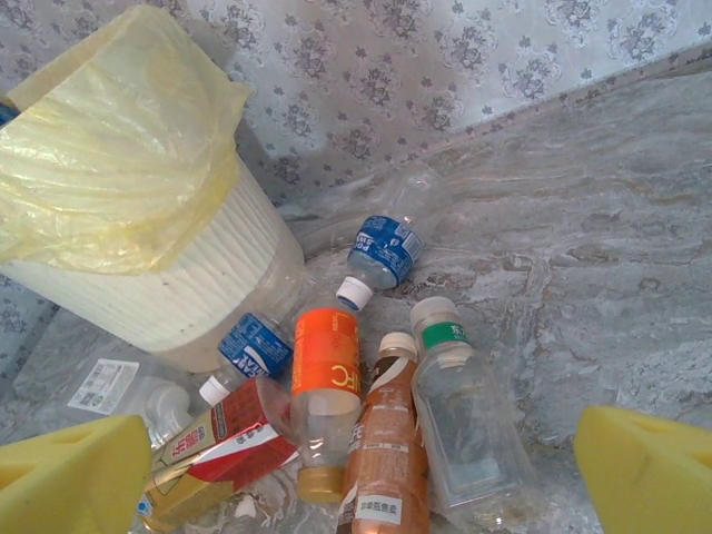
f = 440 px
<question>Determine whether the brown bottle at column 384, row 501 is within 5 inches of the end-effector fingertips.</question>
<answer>no</answer>
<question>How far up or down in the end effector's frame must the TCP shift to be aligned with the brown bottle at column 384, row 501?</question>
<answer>down 6.7 inches</answer>
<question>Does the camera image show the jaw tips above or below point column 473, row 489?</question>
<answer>above</answer>
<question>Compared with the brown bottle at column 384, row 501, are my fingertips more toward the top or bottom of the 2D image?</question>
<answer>top</answer>
